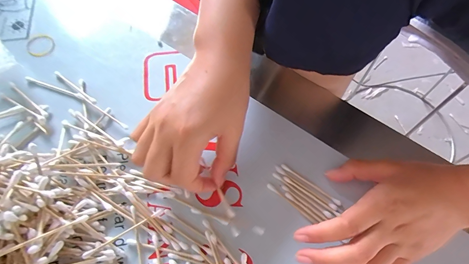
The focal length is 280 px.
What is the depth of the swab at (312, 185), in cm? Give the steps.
Edge pixels: (275, 167), (341, 204)
Real size ~ 7.8 cm
Size in pixels = sqrt((341 - 275)**2 + (204 - 167)**2) = 76 px
Distance = focal length * real size / size in pixels = 280 * 7.8 / 76 = 28.7 cm
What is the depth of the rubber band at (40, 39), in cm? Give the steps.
Edge pixels: (26, 46), (55, 46)
Real size ~ 3.6 cm
Size in pixels = 55 - 26 = 29 px
Distance = focal length * real size / size in pixels = 280 * 3.6 / 29 = 34.8 cm
